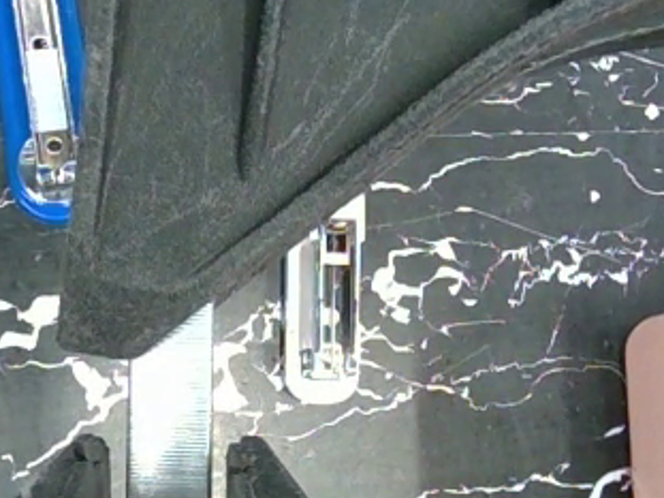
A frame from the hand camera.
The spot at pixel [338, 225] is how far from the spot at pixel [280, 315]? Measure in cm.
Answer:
Roughly 4.5 cm in a straight line.
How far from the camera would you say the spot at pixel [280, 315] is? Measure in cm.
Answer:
37.8 cm from the camera.
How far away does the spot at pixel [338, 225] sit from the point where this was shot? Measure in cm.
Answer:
Its depth is about 36.2 cm.
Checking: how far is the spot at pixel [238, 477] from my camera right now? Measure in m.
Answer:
The camera is 0.119 m from the spot at pixel [238, 477].
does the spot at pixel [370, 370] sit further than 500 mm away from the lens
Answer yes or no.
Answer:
No
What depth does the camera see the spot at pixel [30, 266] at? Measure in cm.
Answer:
Looks like 35.4 cm.
